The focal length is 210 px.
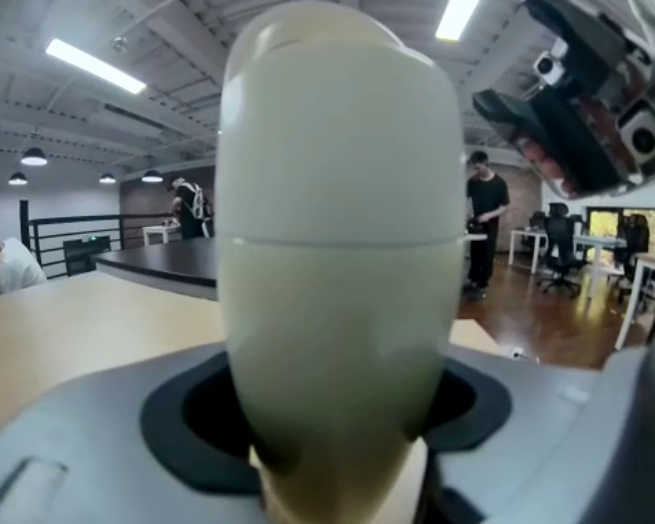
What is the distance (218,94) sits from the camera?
7.808 ft

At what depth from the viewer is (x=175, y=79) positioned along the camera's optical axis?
178.5 cm

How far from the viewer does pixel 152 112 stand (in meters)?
2.222

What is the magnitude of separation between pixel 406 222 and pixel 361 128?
2.2cm

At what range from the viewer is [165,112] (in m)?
2.430

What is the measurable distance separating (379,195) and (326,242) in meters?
0.014

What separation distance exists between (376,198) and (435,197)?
0.015 m

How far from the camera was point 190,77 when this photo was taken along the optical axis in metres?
1.851

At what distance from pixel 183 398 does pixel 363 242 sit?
0.075 m

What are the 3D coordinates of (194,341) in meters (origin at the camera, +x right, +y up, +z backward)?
(-0.174, -0.109, -0.242)

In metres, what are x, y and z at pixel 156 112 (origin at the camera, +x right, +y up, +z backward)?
(-2.837, 2.386, -2.282)

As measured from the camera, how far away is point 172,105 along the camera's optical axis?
239.2 cm

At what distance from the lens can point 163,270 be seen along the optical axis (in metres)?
0.529

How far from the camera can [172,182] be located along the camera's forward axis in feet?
7.579
